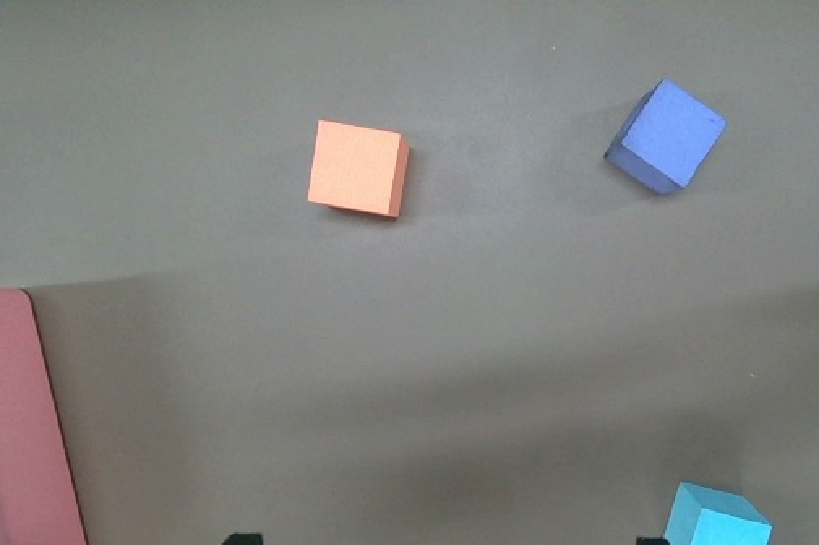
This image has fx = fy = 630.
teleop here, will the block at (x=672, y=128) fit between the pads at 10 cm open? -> yep
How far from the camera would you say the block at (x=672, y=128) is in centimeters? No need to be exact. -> 46
